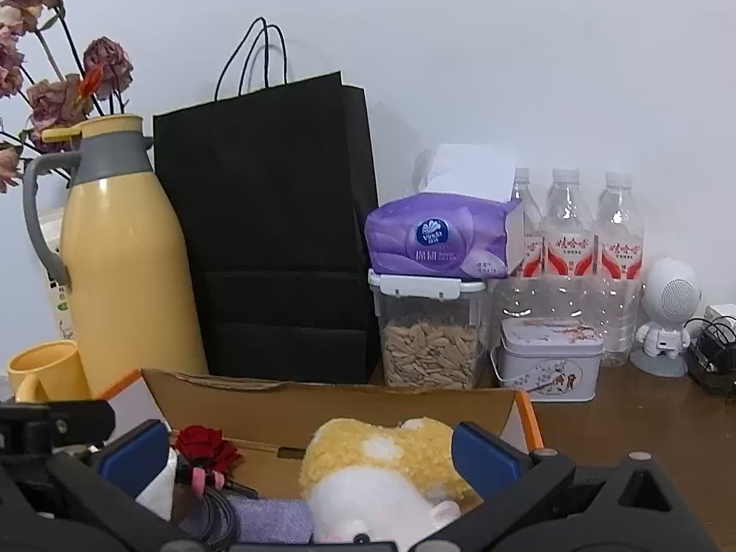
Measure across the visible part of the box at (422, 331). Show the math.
Physical size ~ 10.7 cm
Opposite edges: (379, 327), (487, 338)
Size in pixels = sqrt((487 - 379)**2 + (338 - 327)**2) = 109 px
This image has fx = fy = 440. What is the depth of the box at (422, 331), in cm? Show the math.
Depth = focal length * physical size / size in pixels = 440 * 10.7 / 109 = 43.2 cm
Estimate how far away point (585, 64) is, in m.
0.364
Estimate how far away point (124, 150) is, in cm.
36.6
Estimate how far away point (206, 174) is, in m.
0.465
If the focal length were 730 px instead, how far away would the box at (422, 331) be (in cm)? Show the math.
Depth = focal length * physical size / size in pixels = 730 * 10.7 / 109 = 71.7 cm
